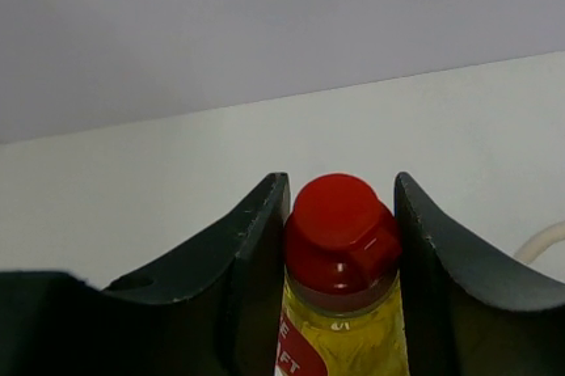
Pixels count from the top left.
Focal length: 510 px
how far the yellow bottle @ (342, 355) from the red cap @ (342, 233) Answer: About 3.7 cm.
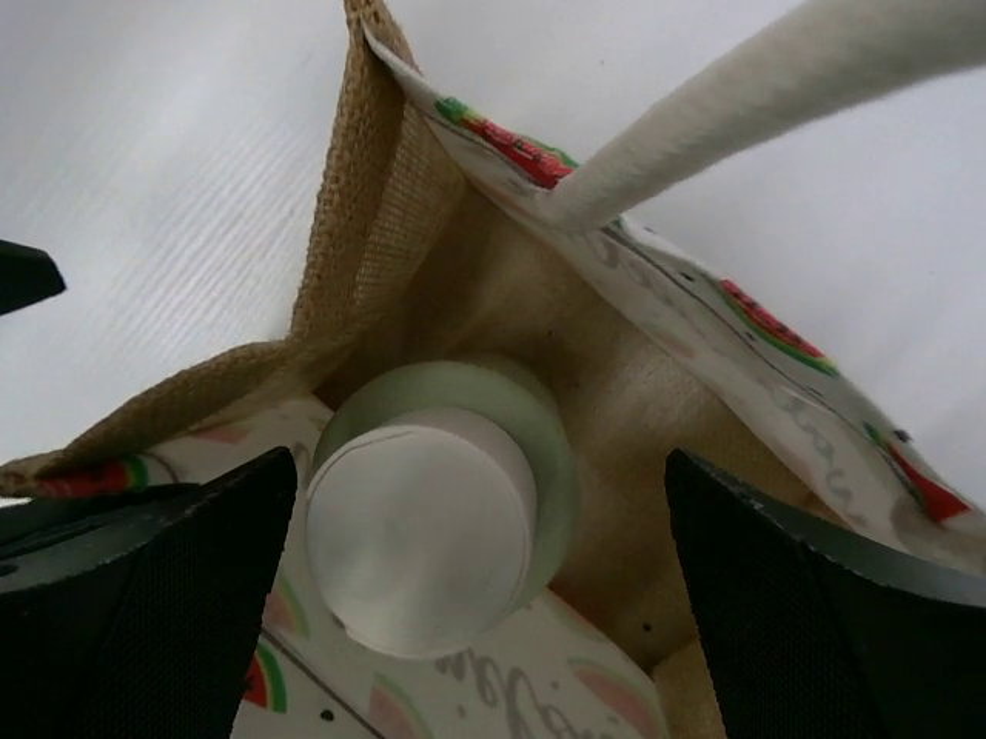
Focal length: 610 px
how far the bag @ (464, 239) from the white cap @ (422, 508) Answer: About 17.0 cm.
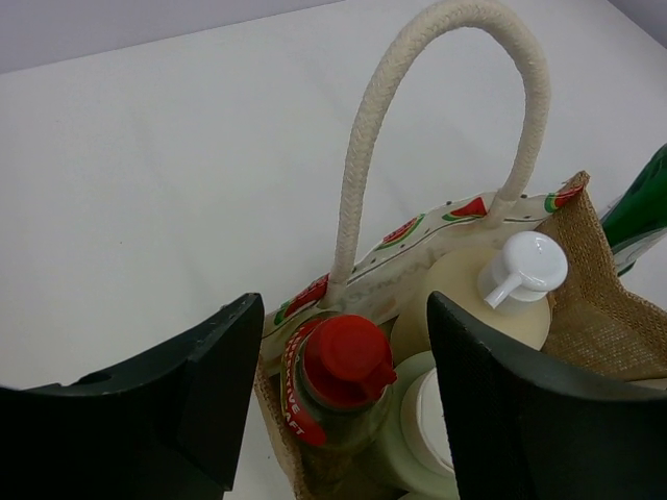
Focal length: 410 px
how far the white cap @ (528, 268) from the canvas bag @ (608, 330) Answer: About 8.9 cm.
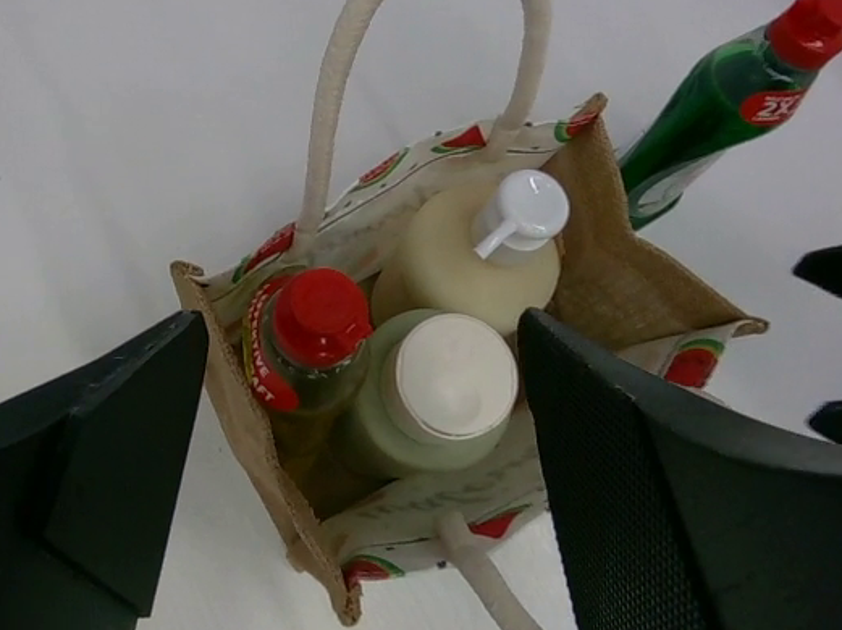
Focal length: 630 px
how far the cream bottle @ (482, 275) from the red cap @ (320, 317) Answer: About 11.9 cm.
